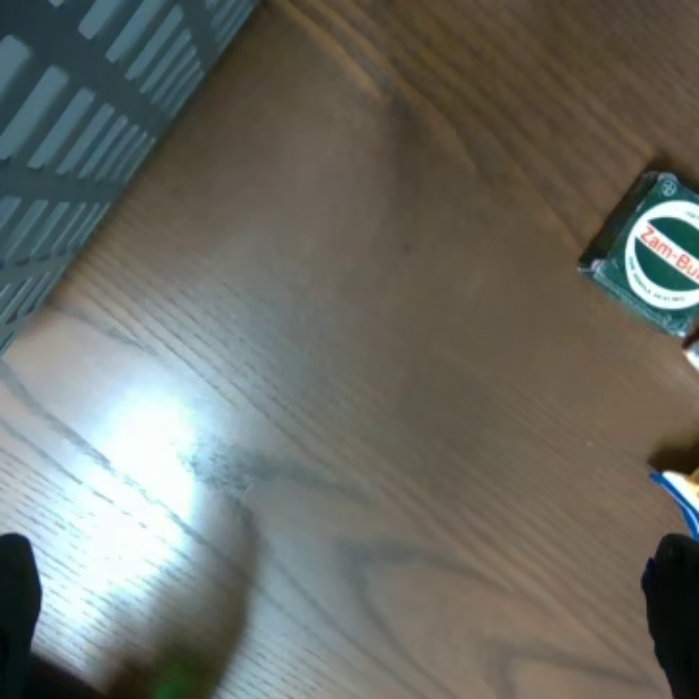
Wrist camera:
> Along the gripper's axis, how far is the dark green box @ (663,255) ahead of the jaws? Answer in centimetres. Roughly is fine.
25 centimetres
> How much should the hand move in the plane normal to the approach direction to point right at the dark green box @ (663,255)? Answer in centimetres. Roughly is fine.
17 centimetres to the right, then 3 centimetres down
